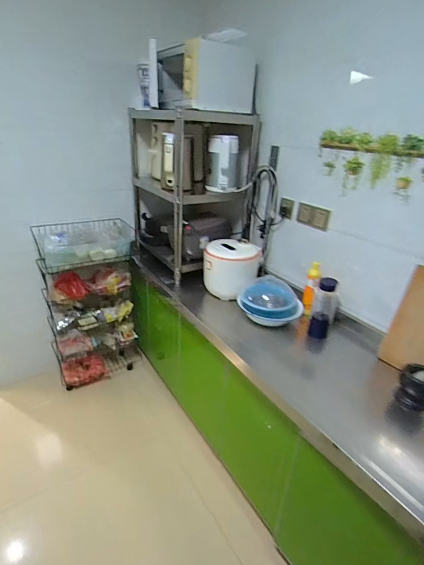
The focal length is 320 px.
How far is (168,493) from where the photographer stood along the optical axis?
1421mm

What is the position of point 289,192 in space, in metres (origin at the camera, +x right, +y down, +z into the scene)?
(0.356, -0.416, 1.468)

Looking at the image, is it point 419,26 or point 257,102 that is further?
point 257,102

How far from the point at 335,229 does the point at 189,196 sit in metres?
0.741

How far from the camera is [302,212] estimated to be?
1444mm

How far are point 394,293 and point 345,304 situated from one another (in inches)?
8.37

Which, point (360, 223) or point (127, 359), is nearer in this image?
point (360, 223)

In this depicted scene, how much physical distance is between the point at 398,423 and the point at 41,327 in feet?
6.094

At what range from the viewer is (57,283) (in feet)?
5.369

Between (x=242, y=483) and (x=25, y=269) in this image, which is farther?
(x=25, y=269)

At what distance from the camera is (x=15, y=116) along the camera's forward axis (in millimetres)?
1539

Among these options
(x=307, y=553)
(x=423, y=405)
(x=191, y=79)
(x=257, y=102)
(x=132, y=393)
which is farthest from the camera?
(x=132, y=393)

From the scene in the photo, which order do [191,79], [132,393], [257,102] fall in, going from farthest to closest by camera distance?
[132,393] > [257,102] > [191,79]

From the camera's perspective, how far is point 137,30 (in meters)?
2.180

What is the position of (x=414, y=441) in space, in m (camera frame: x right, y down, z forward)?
(0.661, 0.522, 1.040)

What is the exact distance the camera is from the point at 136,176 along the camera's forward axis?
182.6 centimetres

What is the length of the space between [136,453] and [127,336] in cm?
66.2

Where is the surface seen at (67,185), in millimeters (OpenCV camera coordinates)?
(-801, -537, 1761)

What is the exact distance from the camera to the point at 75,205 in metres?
1.811

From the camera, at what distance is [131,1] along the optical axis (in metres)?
2.087

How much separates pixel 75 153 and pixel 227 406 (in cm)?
153.0

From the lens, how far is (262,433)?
1193 mm

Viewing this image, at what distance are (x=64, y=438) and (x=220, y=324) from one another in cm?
126.9
